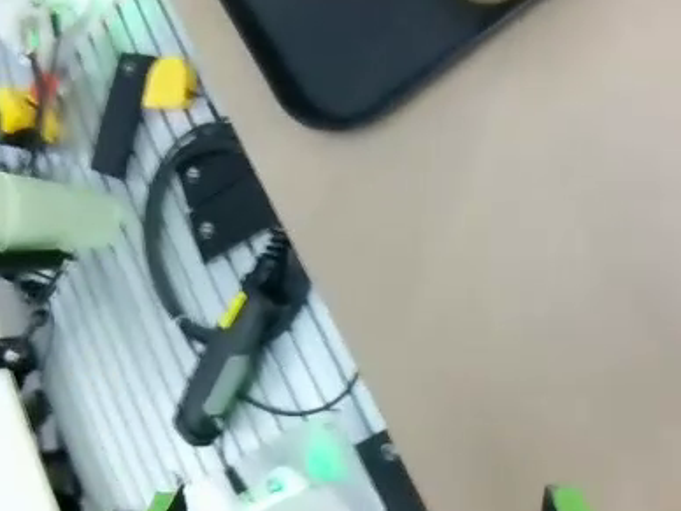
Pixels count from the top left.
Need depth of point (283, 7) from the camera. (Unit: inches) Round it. 17 inches
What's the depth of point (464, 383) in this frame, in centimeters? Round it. 36 centimeters
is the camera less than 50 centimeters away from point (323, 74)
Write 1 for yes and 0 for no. 1
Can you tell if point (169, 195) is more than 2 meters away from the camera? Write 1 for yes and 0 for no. 0
